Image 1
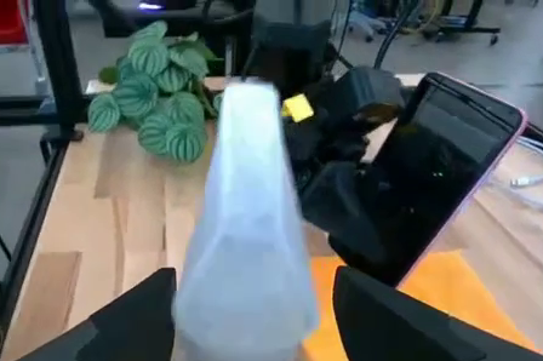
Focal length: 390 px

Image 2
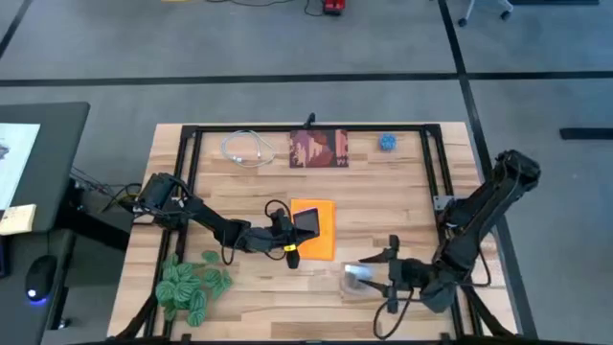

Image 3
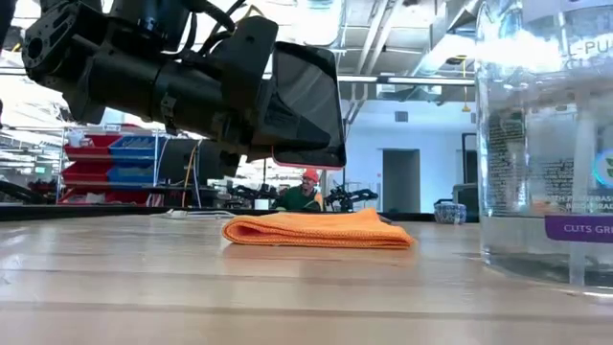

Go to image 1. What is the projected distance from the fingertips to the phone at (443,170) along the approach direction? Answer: 15.4 centimetres
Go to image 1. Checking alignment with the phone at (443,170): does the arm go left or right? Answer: right
